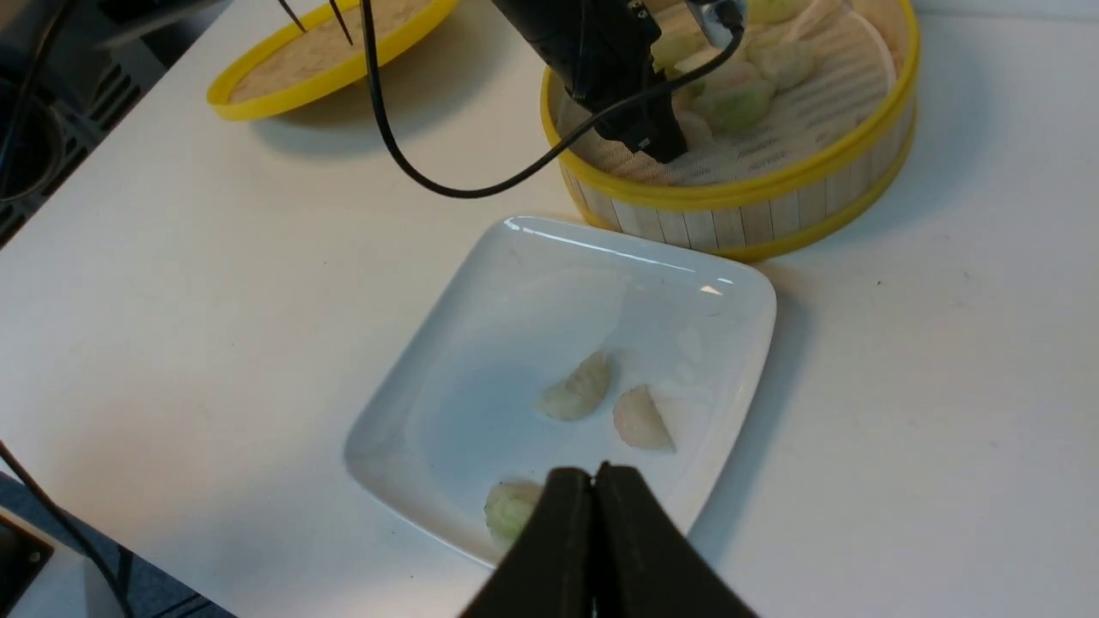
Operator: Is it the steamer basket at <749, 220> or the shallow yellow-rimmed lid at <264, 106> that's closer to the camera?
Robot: Pretty sure it's the steamer basket.
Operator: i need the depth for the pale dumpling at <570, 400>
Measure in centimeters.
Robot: 49.1 cm from the camera.
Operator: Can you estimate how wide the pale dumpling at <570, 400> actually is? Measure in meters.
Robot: Just about 0.028 m.
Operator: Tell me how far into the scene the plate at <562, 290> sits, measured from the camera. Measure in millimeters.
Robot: 555 mm from the camera.
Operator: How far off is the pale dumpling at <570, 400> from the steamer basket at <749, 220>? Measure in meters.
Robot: Around 0.162 m.
